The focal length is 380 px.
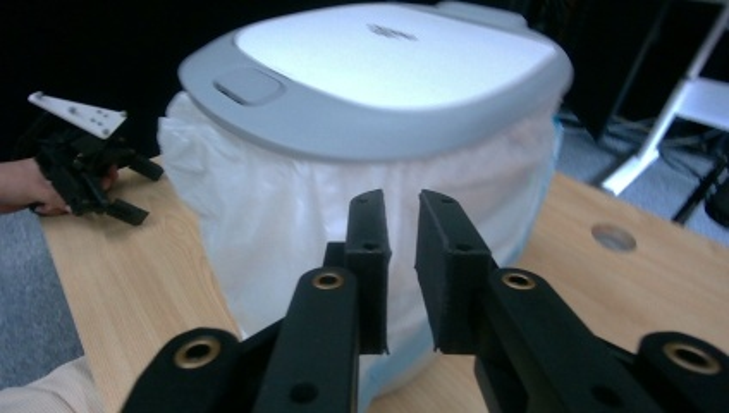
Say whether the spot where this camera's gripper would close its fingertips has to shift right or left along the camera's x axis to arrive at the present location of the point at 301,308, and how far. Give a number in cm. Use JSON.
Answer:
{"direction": "left", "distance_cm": 1.9}

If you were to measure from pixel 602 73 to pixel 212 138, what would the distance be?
189.0 centimetres

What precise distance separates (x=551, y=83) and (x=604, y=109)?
1708 millimetres

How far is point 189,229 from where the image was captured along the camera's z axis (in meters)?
0.458

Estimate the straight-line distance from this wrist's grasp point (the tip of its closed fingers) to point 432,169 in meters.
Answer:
0.050

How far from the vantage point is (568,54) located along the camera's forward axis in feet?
6.261

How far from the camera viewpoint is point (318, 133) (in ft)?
0.479

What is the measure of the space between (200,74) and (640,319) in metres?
0.435

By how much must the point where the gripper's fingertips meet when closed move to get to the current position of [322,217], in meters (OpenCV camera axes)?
(-0.026, -0.002, 0.044)

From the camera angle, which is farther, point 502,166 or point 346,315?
point 502,166

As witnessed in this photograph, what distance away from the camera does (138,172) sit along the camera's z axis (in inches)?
20.36

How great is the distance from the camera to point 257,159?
16.5 cm

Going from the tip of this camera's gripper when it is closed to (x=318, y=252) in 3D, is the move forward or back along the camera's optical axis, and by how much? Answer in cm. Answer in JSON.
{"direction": "forward", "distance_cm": 5.4}

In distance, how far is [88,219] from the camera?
18.54 inches

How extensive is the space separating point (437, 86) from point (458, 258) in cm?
11.2

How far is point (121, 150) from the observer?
0.491 metres

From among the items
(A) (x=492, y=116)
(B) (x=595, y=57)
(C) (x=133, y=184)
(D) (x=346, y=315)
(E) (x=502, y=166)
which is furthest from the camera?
(B) (x=595, y=57)

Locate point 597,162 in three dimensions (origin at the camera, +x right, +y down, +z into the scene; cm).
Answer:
(107.9, -20.1, 171.6)

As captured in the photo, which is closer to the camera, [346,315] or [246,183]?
[346,315]

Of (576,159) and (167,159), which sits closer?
(167,159)

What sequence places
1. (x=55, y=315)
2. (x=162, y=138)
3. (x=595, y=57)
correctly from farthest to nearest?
(x=595, y=57) → (x=55, y=315) → (x=162, y=138)

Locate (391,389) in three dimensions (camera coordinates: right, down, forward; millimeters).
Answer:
(22, 151, 307)

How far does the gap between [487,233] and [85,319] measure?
38.2 centimetres

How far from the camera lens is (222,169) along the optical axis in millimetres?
189

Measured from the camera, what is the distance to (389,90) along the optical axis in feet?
0.534

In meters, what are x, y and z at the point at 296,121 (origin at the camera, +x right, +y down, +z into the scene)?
(-0.027, -0.034, 0.151)

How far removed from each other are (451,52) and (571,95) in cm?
203.4
